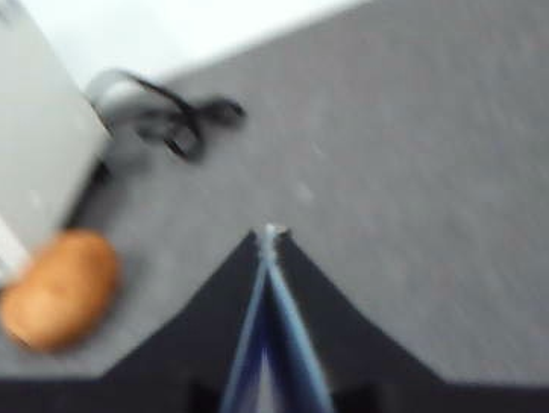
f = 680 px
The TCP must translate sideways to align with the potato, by 13.8cm left.
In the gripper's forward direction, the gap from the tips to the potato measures 25.8cm.
